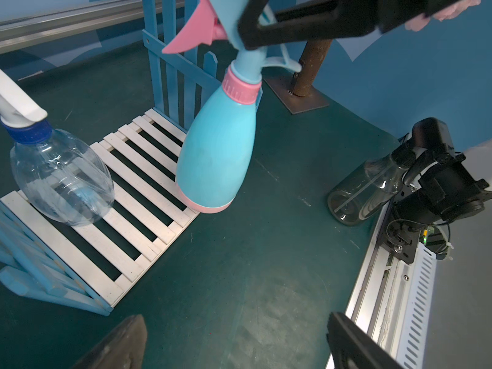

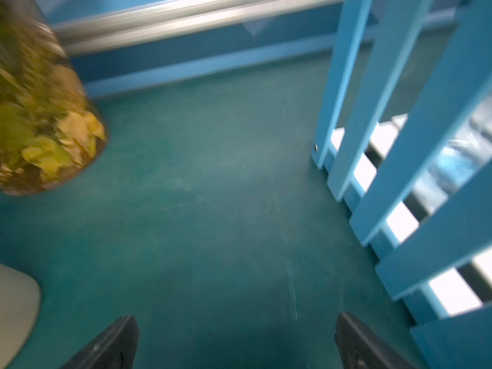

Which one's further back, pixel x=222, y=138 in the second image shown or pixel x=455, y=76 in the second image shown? pixel x=222, y=138 in the second image shown
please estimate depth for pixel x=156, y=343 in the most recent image ~11.8 centimeters
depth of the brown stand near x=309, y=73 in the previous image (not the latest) ~51.0 centimeters
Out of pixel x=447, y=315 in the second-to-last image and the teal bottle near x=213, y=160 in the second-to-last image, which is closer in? the teal bottle near x=213, y=160 in the second-to-last image
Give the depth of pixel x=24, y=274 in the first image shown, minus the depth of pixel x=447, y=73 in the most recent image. 4.7 centimeters
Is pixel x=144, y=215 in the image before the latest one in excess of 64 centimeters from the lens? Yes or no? no
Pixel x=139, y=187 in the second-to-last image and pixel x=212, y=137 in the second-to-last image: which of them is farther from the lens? pixel x=139, y=187 in the second-to-last image
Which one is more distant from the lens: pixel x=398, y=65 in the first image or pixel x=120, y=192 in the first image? pixel x=398, y=65 in the first image
